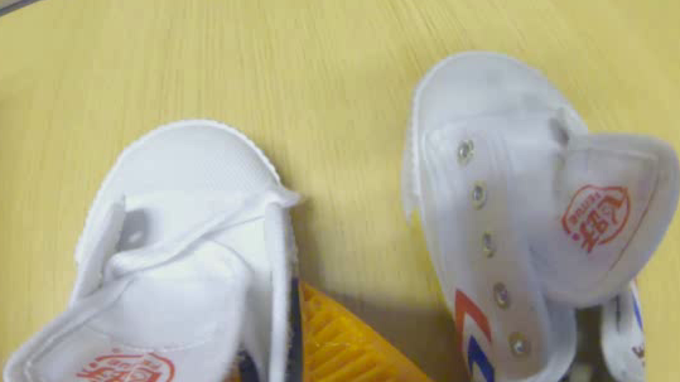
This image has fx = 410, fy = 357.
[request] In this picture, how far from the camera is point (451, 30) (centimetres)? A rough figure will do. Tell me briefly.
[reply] The camera sees point (451, 30) at a depth of 23 centimetres.
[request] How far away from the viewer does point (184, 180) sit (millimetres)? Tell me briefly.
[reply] The distance between the lens and point (184, 180) is 161 millimetres.
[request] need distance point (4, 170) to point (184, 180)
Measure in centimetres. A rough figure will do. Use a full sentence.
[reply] A straight line from point (4, 170) to point (184, 180) would be 15 centimetres long.
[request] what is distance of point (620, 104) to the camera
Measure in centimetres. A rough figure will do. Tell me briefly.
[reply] Along the camera's viewing axis, point (620, 104) is 20 centimetres out.
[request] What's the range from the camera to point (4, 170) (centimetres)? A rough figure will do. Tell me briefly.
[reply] The distance between the lens and point (4, 170) is 20 centimetres.
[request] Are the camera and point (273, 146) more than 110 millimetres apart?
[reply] Yes.
